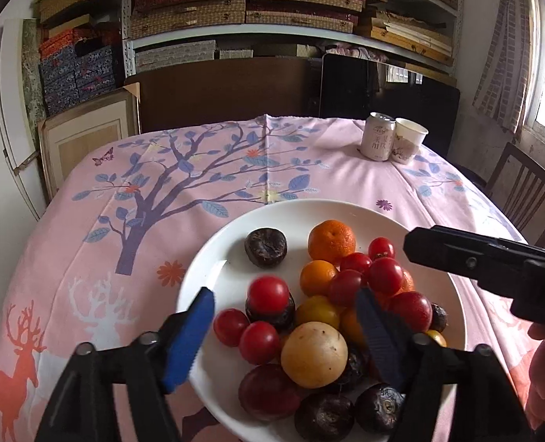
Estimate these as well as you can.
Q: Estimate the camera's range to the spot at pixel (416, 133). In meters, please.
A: Depth: 0.388 meters.
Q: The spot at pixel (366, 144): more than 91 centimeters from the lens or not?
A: No.
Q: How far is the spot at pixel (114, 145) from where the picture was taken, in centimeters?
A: The spot at pixel (114, 145) sits about 47.9 centimeters away.
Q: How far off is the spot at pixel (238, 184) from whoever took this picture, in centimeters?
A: About 36.3 centimeters.
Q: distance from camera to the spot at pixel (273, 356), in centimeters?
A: Estimated at 14.2 centimeters.
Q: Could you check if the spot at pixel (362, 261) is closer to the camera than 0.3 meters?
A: Yes.
